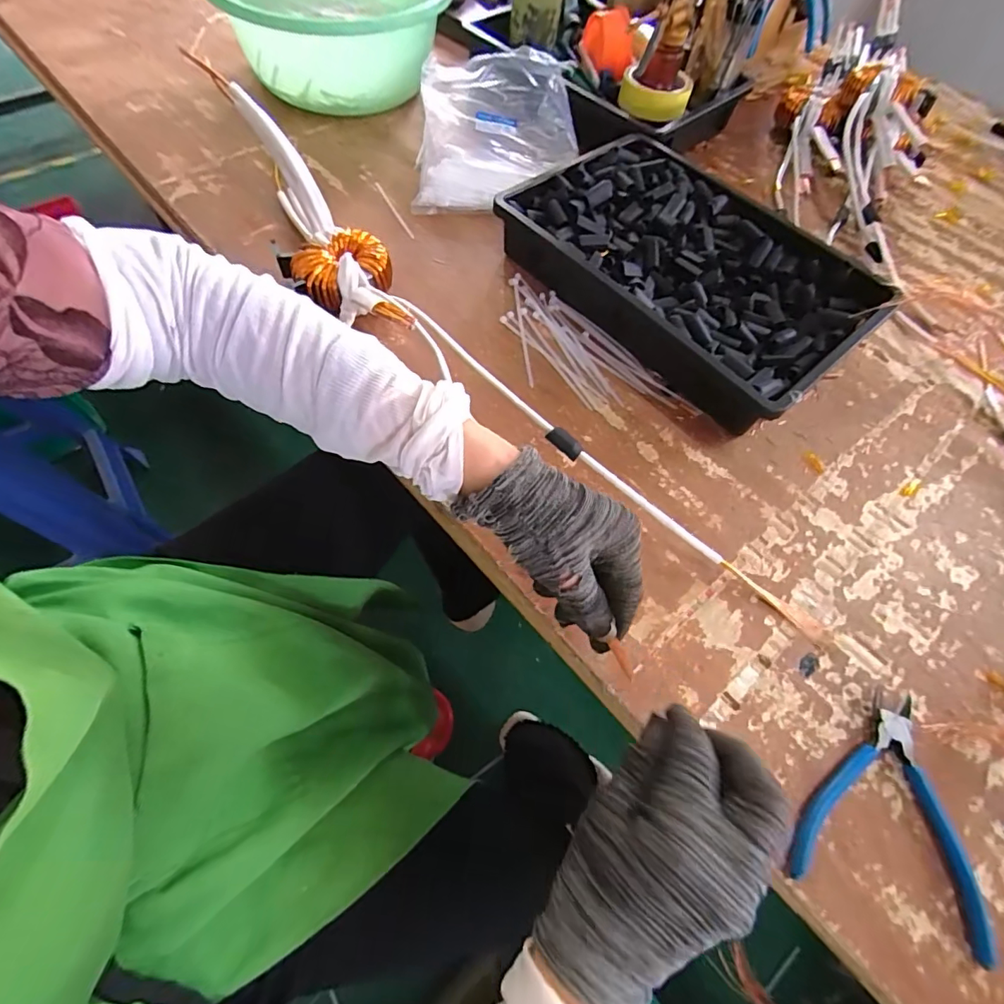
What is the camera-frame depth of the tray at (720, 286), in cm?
53.4
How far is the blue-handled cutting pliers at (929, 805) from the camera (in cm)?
33.0
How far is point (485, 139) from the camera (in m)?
0.58
